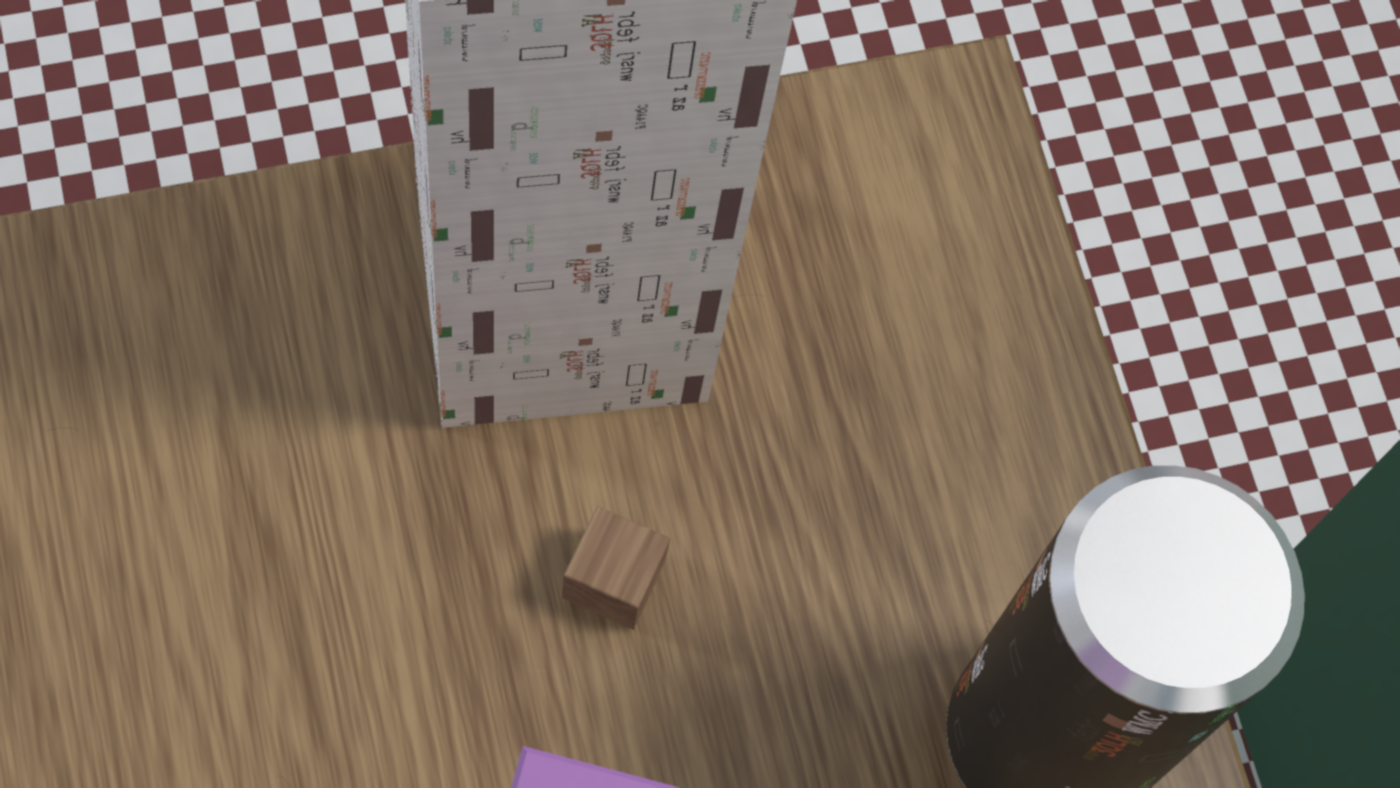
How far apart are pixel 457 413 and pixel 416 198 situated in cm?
6.8

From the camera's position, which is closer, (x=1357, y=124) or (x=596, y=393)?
(x=596, y=393)

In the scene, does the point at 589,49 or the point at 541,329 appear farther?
the point at 541,329

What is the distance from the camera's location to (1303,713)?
1.462 meters

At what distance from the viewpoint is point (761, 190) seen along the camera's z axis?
2.230ft

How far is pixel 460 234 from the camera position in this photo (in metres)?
0.538

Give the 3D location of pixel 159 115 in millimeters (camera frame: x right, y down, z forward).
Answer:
(-364, -188, 1667)

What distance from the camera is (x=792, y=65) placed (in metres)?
1.719

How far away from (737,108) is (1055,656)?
0.429ft

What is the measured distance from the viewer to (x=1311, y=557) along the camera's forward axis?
140.3 cm

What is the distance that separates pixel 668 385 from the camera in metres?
0.640

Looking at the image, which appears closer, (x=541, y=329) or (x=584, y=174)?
(x=584, y=174)

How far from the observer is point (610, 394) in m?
0.640

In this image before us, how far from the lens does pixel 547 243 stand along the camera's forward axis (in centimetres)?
54.9

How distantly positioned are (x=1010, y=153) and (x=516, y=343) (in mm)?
168

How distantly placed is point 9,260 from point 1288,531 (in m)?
1.127

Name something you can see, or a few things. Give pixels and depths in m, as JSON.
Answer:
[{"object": "cube", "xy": [615, 567], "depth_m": 0.616}]

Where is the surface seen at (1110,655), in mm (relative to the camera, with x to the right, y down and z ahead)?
(83, 53, 498)
